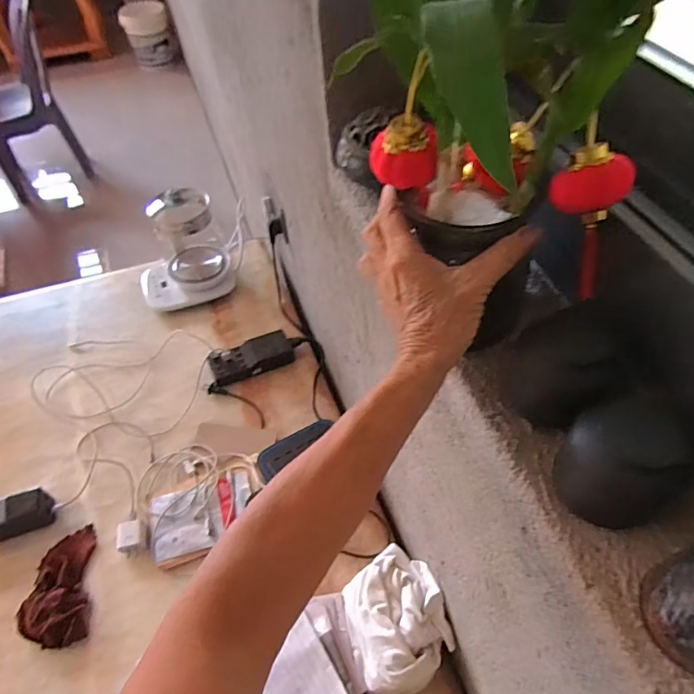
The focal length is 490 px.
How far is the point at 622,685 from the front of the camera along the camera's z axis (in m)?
0.26

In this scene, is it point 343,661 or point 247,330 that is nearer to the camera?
point 343,661

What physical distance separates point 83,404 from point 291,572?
862 mm

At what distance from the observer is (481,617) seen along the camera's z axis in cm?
48.8

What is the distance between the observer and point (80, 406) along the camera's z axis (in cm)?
95.7

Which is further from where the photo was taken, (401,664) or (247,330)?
(247,330)

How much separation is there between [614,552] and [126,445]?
2.751 ft

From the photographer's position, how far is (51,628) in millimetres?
672

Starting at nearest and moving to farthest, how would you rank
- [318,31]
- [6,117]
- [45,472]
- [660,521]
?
[660,521]
[318,31]
[45,472]
[6,117]

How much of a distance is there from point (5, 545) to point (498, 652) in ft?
2.62

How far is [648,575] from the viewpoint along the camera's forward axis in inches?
10.72

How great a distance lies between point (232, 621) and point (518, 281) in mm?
320

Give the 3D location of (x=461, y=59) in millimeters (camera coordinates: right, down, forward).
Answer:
(49, -117, 226)

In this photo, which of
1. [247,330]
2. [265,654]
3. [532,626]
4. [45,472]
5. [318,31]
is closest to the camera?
[265,654]

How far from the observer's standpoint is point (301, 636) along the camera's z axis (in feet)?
2.08

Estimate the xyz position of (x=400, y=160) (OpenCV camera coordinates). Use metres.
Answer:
(0.033, -0.109, 0.318)

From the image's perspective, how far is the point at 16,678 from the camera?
65.2cm

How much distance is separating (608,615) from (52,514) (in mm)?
868

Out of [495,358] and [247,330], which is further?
[247,330]

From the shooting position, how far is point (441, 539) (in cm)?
56.6

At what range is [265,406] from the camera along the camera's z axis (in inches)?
37.33

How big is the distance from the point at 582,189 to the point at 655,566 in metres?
0.23

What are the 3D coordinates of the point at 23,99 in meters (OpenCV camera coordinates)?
(-1.325, -0.985, 2.233)
